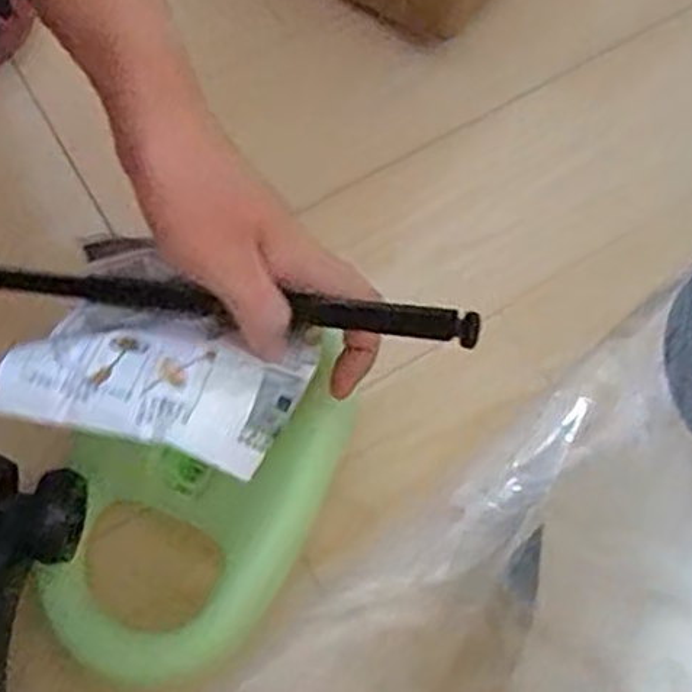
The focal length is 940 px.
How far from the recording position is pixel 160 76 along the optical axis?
370mm

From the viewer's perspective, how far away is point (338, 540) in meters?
0.521

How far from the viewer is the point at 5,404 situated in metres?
0.394

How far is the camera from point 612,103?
0.659 m

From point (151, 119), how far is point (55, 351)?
0.366ft

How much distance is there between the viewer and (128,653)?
1.446 feet

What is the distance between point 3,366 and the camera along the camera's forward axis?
0.399m

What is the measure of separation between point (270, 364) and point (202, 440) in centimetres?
4.8

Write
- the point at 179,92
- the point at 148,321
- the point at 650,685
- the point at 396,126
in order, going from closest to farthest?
the point at 650,685 → the point at 179,92 → the point at 148,321 → the point at 396,126

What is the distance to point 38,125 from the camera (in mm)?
615

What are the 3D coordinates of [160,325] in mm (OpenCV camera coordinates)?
(-84, -9, 418)

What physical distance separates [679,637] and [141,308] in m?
0.271

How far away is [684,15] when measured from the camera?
2.225 feet

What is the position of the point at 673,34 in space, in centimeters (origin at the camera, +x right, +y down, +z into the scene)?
(22.5, -21.7, 67.6)

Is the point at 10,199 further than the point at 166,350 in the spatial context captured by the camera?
Yes

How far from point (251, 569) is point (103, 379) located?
12.1 cm

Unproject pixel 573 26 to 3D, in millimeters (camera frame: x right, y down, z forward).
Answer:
(151, -215, 648)

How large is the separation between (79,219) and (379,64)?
225mm

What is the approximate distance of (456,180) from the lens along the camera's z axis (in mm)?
611

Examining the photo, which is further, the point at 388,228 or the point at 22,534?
the point at 388,228

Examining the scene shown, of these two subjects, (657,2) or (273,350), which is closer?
(273,350)

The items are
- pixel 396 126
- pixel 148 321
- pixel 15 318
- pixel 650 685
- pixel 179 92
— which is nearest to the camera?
pixel 650 685

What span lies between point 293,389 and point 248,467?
0.128 feet
